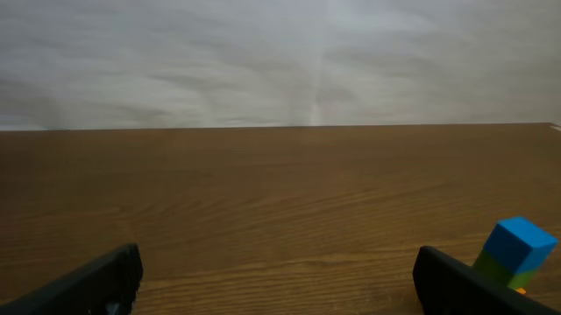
**Question:** what depth is the blue top cube at
**Answer:** 215 mm

**Question:** Q: lateral offset of the blue top cube from the end effector's fingertips.
**Answer:** right: 180 mm

